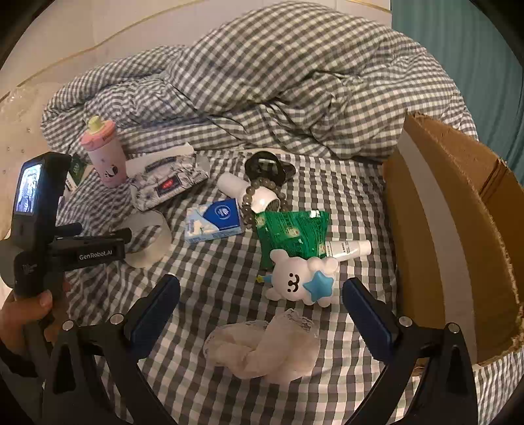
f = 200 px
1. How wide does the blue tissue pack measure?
7.1 centimeters
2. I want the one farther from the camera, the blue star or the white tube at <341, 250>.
the white tube
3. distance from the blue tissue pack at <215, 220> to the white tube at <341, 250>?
15.5 centimeters
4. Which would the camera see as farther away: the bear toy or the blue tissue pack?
the blue tissue pack
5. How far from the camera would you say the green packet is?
21.8 centimeters
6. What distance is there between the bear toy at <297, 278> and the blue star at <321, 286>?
2.3 centimeters
